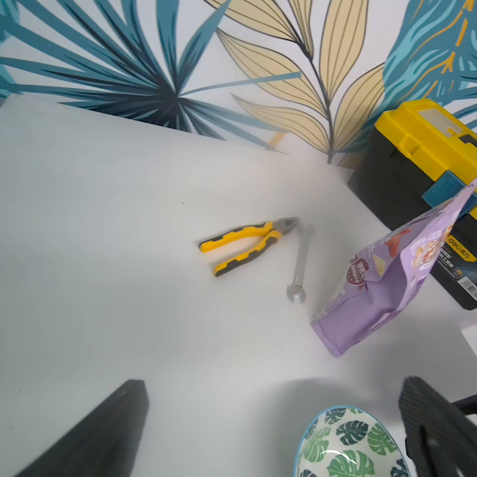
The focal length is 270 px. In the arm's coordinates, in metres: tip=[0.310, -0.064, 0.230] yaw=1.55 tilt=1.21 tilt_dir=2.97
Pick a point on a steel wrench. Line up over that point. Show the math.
Steel wrench: pixel (300, 263)
Where the gripper would land: (188, 445)
Gap right in the picture ≈ 0.126 m
Gap up in the picture ≈ 0.217 m
Picture right, in the arm's axes = (cos(yaw), sin(yaw)) = (cos(1.55), sin(1.55)) = (0.021, 1.000)
Picture up, in the arm's axes = (-sin(yaw), cos(yaw)) = (-1.000, 0.021)
Move = gap right × picture right + gap up × picture up = 0.126 × (0.021, 1.000) + 0.217 × (-1.000, 0.021) = (-0.214, 0.131) m
New position = tip + move = (0.310, -0.064) + (-0.214, 0.131) = (0.096, 0.067) m
Length of the move = √((-0.214)² + 0.131²) = 0.251 m
Lined up already (within 0.02 m)? 0.251 ≥ 0.02, so no
